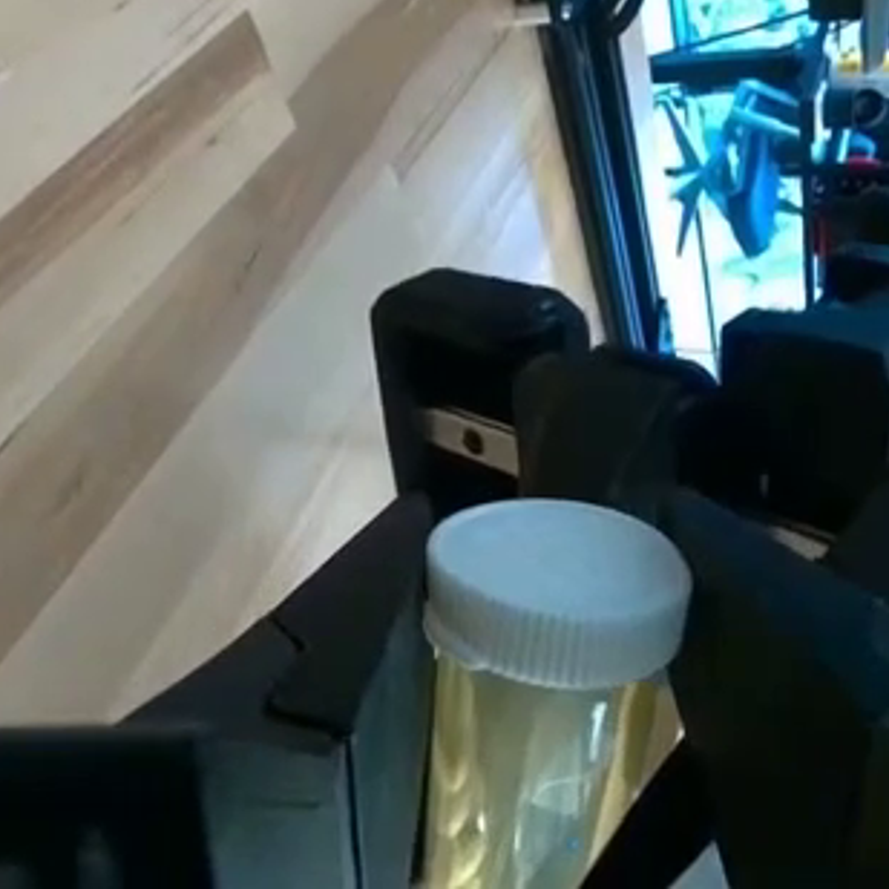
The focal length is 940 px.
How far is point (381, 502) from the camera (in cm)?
40.5
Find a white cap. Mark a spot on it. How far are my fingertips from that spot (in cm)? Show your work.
Where the fingertips would meet: at (555, 532), depth ≈ 10.9 cm
White cap: at (556, 576), depth ≈ 8.7 cm
Ahead = object depth - fingertip depth = 8.7 - 10.9 = -2.2 cm
Right of the fingertips ≈ -0.2 cm
Down from the fingertips ≈ 0.1 cm
Total distance = √(ahead² + right² + down²) = √((-2.2)² + (-0.2)² + 0.1²) = 2.2 cm
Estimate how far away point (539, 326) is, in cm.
20.4
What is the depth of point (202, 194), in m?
0.293
